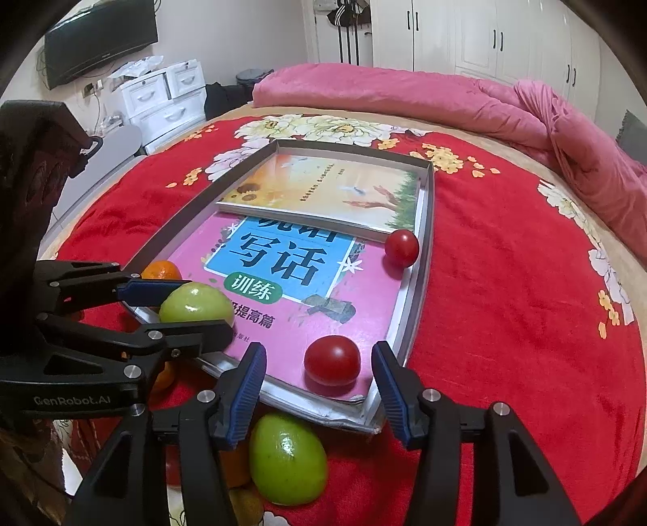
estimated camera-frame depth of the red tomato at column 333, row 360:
12.2 cm
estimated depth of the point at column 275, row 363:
14.7 cm
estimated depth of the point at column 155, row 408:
13.2 cm
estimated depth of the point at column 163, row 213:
27.9 cm
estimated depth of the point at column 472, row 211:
22.8 cm
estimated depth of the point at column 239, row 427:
7.1 cm
